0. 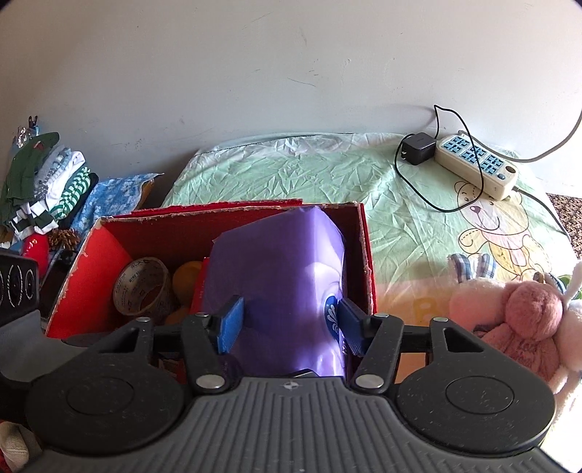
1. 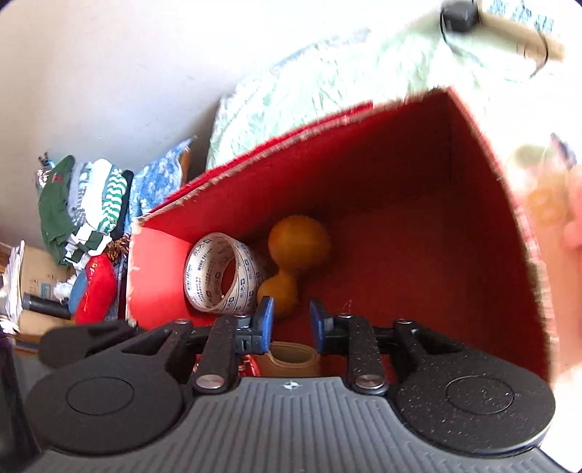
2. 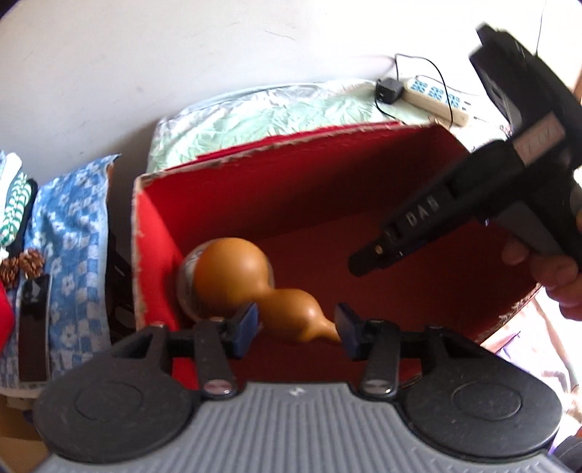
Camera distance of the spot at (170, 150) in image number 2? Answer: 35.9 centimetres, roughly.
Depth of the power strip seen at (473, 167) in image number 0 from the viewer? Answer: Maybe 38.4 centimetres.
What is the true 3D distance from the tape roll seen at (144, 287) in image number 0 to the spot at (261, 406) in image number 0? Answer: Roughly 34.4 centimetres.
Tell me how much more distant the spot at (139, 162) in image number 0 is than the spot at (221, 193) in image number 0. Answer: 17.8 centimetres behind.
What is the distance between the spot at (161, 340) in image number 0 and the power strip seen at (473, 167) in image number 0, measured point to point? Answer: About 49.6 centimetres apart.
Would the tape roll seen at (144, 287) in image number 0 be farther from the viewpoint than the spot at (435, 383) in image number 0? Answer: Yes.
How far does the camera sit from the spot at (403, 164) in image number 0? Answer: Maybe 45.6 centimetres.
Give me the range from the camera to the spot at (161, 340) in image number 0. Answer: 8.1 centimetres.
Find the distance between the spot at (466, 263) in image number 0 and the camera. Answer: 28.3 centimetres from the camera.
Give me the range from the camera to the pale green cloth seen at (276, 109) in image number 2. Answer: Depth: 42.5 centimetres.
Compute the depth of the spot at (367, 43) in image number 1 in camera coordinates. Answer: Close to 35.0 centimetres.
